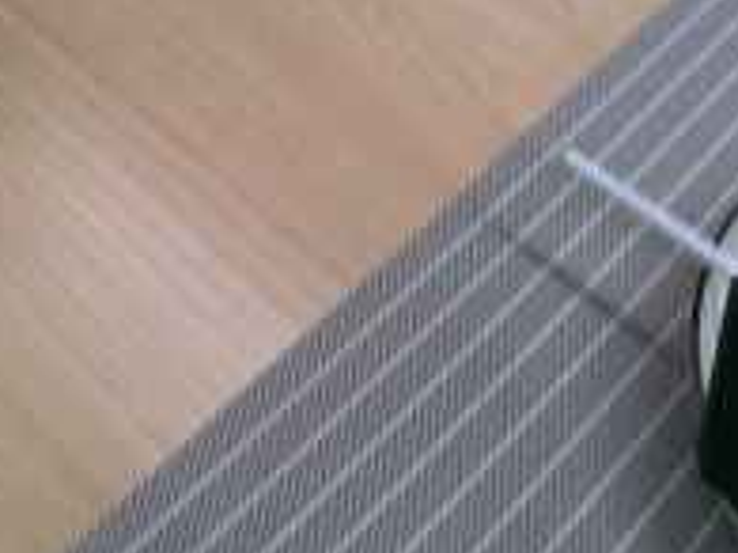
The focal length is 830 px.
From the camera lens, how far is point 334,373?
0.806 feet

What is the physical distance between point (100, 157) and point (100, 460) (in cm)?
11.0

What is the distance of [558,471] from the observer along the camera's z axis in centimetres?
23.8

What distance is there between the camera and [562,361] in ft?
0.838

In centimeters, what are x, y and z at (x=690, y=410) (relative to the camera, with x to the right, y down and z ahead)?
(8.9, 3.8, 25.2)

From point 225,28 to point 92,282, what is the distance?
0.397 feet

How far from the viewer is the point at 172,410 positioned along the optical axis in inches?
9.23

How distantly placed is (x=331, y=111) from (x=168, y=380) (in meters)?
0.117

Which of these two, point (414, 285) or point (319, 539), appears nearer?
point (319, 539)

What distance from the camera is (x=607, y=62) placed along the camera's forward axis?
0.320 metres

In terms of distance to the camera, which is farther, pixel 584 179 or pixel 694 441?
pixel 584 179

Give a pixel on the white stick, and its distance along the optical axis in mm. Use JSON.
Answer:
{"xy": [641, 210], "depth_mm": 287}

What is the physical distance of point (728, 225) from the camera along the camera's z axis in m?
0.244

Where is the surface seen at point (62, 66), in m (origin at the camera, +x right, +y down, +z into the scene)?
(-0.117, -0.080, 0.298)

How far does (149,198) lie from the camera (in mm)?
271

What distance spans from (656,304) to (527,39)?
0.116m

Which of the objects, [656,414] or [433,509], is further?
[656,414]

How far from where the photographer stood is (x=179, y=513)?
22.0cm
